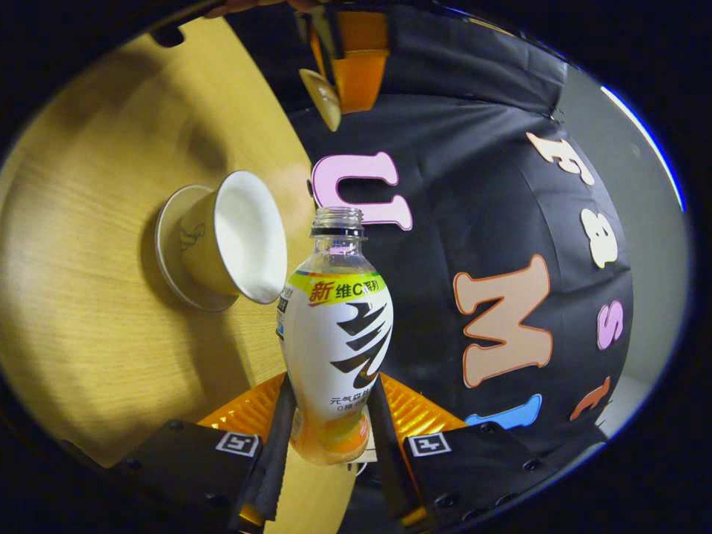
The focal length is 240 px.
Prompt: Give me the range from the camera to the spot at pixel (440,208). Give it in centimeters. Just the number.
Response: 65.6

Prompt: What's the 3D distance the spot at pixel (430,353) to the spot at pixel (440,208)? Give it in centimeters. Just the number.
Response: 46.9

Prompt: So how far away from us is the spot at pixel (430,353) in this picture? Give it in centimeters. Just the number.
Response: 57.4

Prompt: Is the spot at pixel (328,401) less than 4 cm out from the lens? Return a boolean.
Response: false

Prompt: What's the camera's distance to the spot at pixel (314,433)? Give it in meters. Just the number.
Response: 0.109

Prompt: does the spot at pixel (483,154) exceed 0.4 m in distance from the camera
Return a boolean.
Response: true

